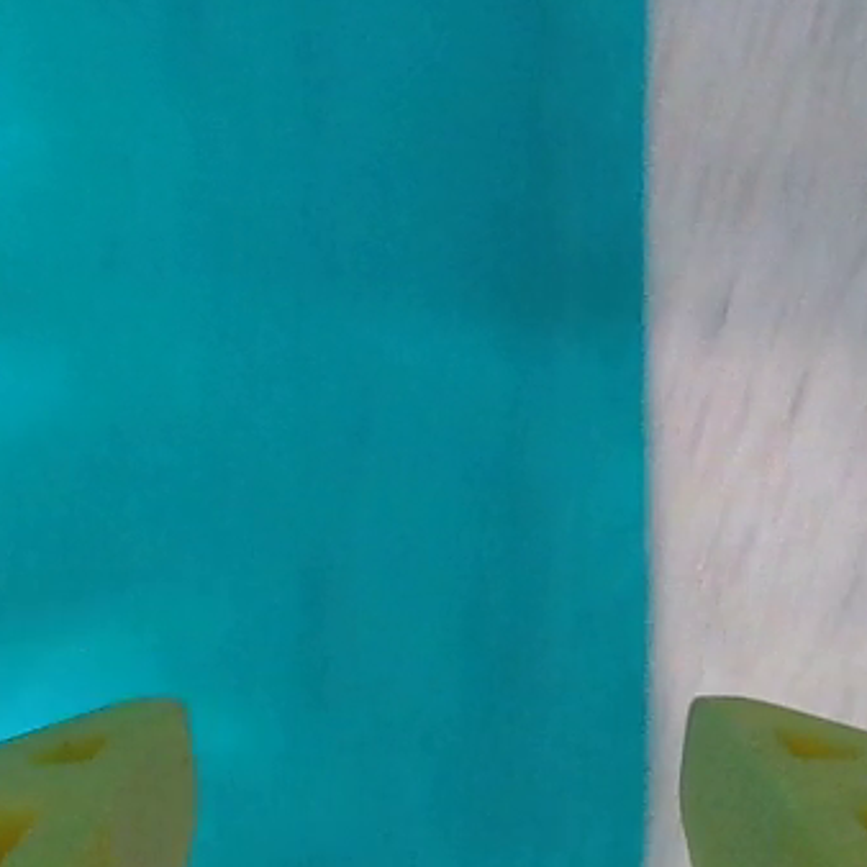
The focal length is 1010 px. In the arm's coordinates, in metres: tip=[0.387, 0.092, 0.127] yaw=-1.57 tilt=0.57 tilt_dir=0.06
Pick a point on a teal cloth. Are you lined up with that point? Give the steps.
Teal cloth: pixel (124, 288)
Spot straight below the gripper: (453, 604)
Offset right in the image ≈ -0.070 m
Offset up in the image ≈ 0.066 m
Image right, in the arm's axes = (cos(yaw), sin(yaw)) = (cos(-1.57), sin(-1.57)) = (0.001, -1.000)
Image up, in the arm's axes = (-sin(yaw), cos(yaw)) = (1.000, 0.001)
Move = offset right × image right + offset up × image up = -0.070 × (0.001, -1.000) + 0.066 × (1.000, 0.001) = (0.066, 0.070) m
Goal = tip + move = (0.387, 0.092) + (0.066, 0.070) = (0.453, 0.162) m
Length of the move = √(0.066² + 0.070²) = 0.096 m
Lined up (within 0.02 m)? 0.096 ≥ 0.02, so no
